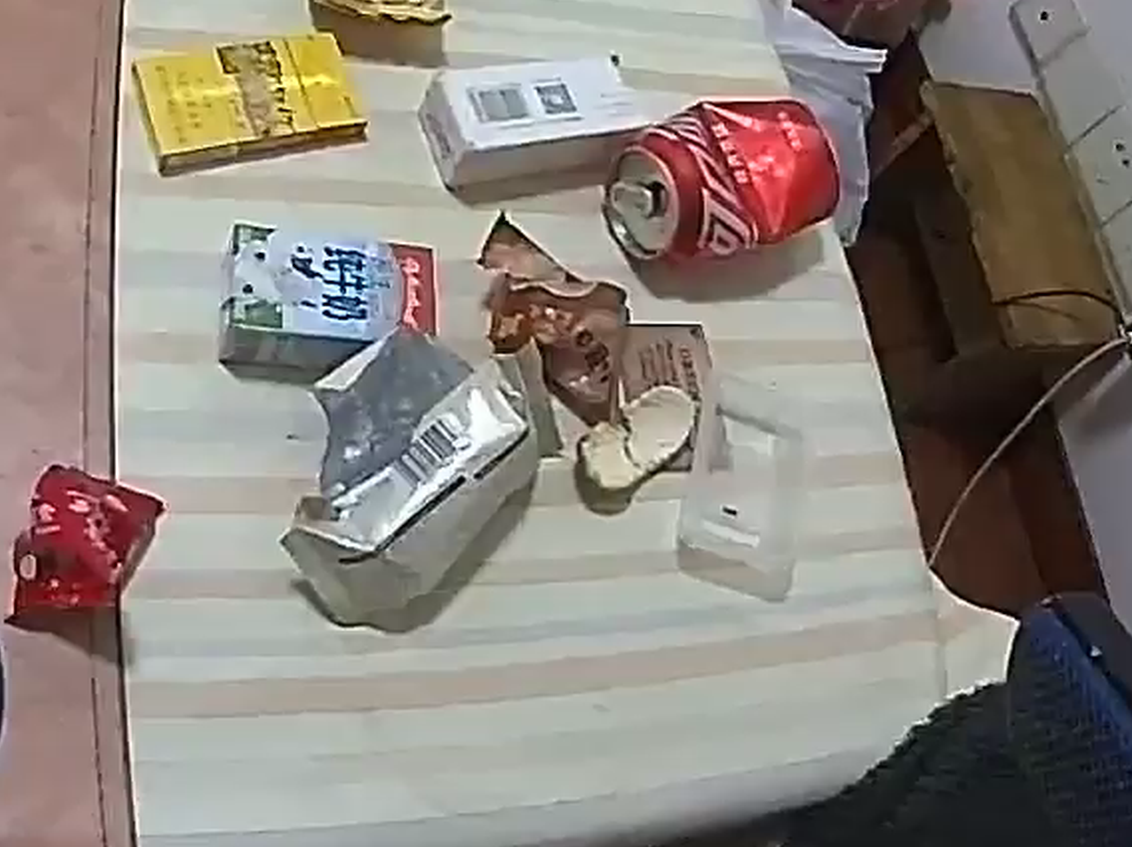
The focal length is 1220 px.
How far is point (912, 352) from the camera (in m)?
1.173
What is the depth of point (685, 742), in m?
0.475
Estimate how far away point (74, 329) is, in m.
0.478
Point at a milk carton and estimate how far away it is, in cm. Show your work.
Location: (321, 297)
Edges: (224, 292), (436, 315)
Size in the image = sqrt((436 - 224)^2 + (315 - 292)^2) = 213 px
Actual size: about 8.6 cm
Distance = focal length * actual size / size in the image = 1220 * 8.6 / 213 = 49.3 cm
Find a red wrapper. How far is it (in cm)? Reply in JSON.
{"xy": [82, 535], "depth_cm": 39.9}
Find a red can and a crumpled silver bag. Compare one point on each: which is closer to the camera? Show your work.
Red can: pixel (731, 181), depth: about 56.0 cm
Crumpled silver bag: pixel (412, 488), depth: about 44.8 cm
Depths: 44.8 < 56.0
Closer to the camera: crumpled silver bag
